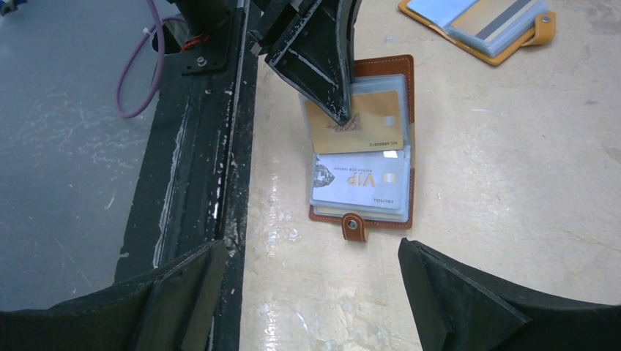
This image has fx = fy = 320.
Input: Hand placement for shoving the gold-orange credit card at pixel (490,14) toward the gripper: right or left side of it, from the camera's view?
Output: right
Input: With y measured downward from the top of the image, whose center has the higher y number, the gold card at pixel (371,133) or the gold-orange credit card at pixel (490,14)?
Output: the gold card
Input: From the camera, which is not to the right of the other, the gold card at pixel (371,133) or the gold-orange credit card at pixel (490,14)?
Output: the gold card
